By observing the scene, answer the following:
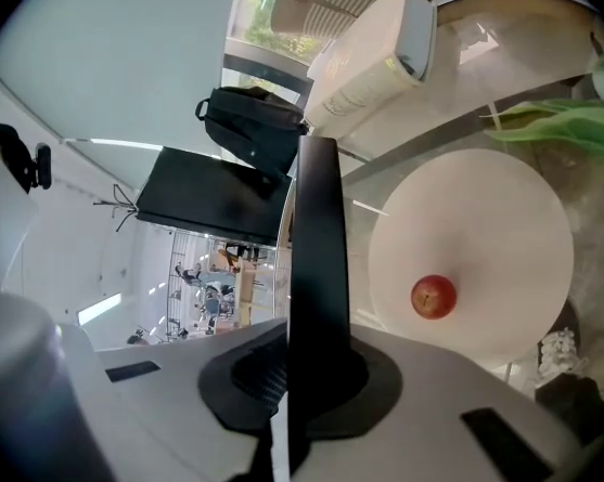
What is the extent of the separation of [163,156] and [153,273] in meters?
4.331

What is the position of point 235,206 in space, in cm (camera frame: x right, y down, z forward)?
(-34.0, -17.7, 80.2)

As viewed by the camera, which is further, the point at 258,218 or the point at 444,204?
the point at 258,218

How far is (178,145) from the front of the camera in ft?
3.254

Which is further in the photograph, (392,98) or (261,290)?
(261,290)

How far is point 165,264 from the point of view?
3558mm

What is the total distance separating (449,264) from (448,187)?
0.529 feet

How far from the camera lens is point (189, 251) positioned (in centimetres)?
382.1

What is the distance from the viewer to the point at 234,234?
79.5 cm

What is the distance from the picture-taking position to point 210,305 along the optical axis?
390.3 centimetres

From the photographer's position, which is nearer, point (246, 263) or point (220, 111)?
point (220, 111)

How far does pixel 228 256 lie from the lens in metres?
2.563

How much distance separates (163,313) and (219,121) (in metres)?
4.984

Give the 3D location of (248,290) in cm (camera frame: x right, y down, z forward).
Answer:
(-52.4, 49.6, 156.2)

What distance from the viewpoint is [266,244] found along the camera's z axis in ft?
2.838

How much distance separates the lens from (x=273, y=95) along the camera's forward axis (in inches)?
21.44

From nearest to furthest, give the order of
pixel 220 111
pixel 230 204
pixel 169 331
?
pixel 220 111 < pixel 230 204 < pixel 169 331

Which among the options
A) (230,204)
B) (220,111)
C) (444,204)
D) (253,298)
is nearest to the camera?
(444,204)

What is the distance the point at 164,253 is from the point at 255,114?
181.69 inches

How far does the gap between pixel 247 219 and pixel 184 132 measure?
31.12 inches

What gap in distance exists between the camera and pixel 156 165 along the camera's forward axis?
2.079 feet

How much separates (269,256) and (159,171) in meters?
2.075

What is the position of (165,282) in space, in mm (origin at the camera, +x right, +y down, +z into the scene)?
(-3538, 1103, 3526)
